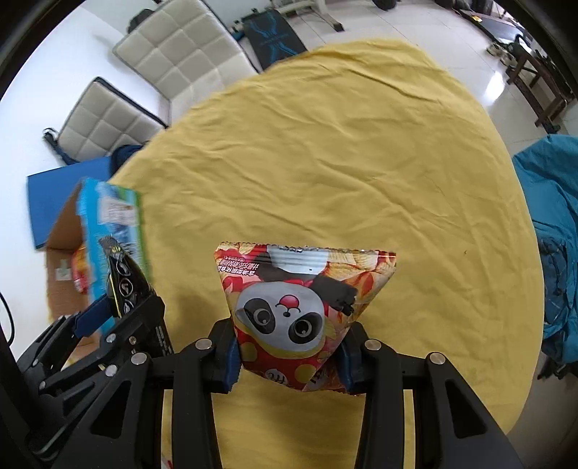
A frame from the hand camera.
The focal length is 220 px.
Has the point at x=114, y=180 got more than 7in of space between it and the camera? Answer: Yes.
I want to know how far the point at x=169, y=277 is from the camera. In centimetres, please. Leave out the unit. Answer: 27.1
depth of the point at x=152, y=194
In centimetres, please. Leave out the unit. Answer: 28.7
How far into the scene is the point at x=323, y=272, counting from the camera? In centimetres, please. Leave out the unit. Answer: 8.1
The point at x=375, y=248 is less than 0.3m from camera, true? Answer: Yes.
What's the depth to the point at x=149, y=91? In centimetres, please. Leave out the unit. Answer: 65.4
